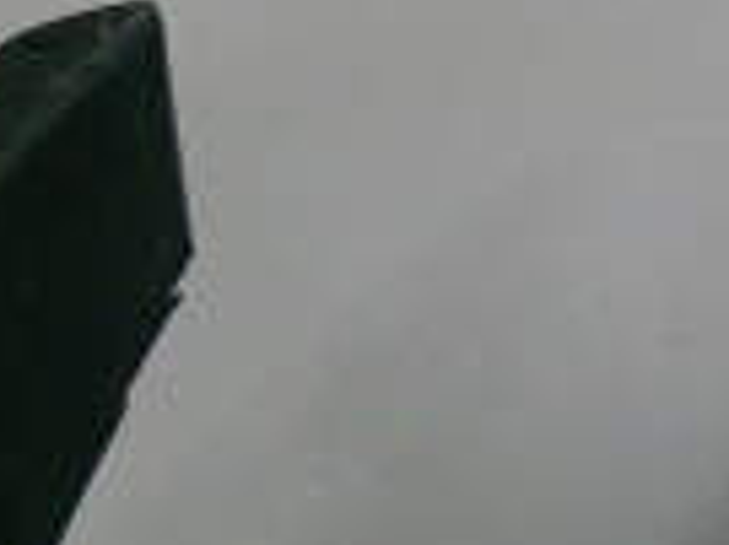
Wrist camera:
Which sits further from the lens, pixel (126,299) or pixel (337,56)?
Pixel (337,56) is further.
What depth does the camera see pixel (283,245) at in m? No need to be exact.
It's 0.18 meters away.
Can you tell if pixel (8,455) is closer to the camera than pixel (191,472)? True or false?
True.
